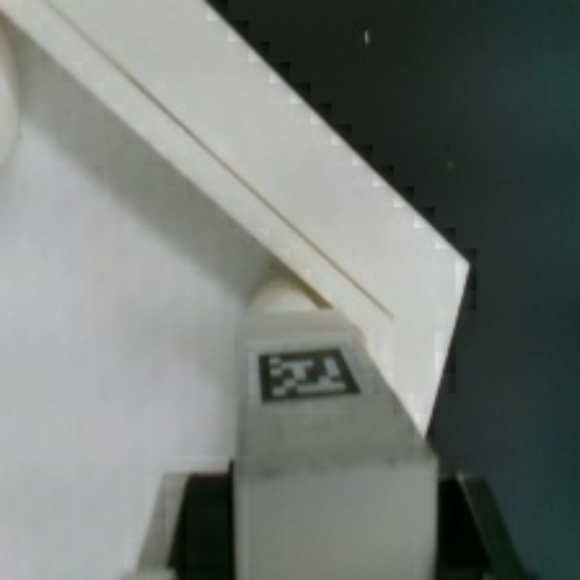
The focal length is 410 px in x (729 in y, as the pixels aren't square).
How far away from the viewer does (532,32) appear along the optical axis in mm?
166

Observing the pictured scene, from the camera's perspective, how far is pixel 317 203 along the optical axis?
12.8cm

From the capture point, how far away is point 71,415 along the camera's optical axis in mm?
145

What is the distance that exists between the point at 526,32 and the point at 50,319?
19.0 centimetres

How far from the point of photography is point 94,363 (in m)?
0.145

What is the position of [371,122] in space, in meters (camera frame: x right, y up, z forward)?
(0.030, 0.035, 0.158)

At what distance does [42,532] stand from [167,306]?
6.3cm

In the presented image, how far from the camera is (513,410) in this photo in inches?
6.92

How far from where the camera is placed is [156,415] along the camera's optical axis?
0.490 ft

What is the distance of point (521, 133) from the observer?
168 mm

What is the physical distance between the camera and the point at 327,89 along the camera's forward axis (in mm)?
154

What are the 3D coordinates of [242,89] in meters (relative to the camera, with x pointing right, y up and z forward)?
(-0.015, 0.033, 0.121)

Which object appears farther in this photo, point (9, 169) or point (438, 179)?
point (438, 179)

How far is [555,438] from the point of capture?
0.180 metres

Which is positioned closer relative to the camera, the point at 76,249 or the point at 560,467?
the point at 76,249

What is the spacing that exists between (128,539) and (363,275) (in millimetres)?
101

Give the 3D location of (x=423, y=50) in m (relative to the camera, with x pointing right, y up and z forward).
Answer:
(0.050, 0.051, 0.159)

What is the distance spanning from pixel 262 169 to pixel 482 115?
96 mm

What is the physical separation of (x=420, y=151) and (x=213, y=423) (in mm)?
100

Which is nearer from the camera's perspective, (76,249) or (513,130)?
(76,249)
